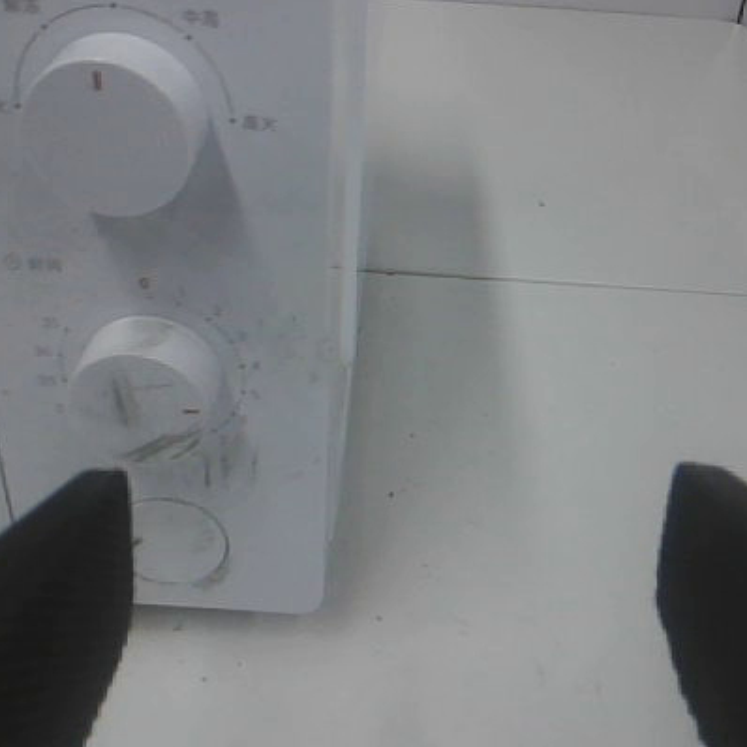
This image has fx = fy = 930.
Tell me whether the button is above or below the gripper axis in the wrist view, and how far. Answer in centimeters. Digits only. Use signs: + is down.
+10.0
How far off is the button from whoever took this picture in centimeters? Digits only.
28.5
Left of the end effector or right of it, where's the button?
left
